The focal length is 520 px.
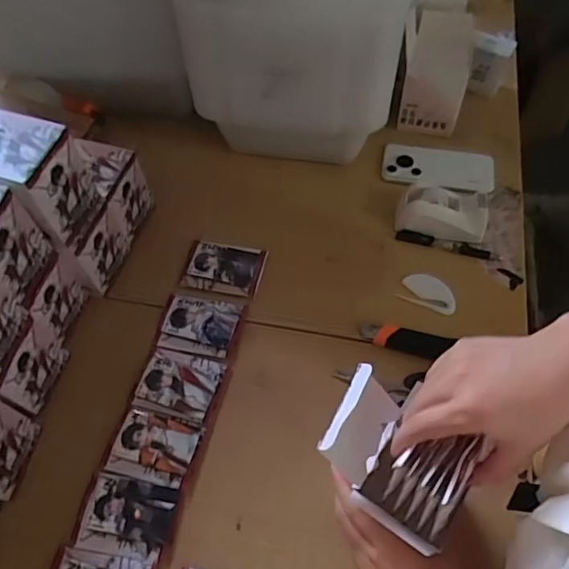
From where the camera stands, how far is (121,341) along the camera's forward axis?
0.652 meters

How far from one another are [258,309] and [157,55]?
1.259 ft

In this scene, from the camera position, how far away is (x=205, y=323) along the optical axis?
63.6 cm

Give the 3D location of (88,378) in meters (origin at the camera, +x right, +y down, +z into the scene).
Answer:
(-0.237, 0.113, 0.630)

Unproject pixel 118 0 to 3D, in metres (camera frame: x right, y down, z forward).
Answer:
(-0.210, -0.359, 0.657)

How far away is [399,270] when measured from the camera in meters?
0.691

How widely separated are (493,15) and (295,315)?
0.775 meters

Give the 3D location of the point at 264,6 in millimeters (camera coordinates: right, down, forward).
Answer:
(-22, -295, 553)

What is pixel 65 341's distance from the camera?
0.639 meters

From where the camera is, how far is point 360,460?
1.497 ft

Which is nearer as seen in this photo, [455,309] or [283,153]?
[455,309]

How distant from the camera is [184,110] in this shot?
0.811 meters

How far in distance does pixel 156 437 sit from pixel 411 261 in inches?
15.46

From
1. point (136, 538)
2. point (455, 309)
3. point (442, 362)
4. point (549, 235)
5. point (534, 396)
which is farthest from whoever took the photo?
point (549, 235)

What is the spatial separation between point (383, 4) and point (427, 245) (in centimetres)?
30.6

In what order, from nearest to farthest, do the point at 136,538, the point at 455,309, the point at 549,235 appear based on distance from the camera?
the point at 136,538
the point at 455,309
the point at 549,235

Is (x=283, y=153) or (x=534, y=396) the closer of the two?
(x=534, y=396)

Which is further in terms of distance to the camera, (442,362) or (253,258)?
(253,258)

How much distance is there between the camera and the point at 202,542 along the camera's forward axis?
52.4 centimetres

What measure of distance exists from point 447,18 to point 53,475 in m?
0.788

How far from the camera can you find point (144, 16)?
672 millimetres

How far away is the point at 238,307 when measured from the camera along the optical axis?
2.144ft

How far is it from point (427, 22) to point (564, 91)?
924 mm
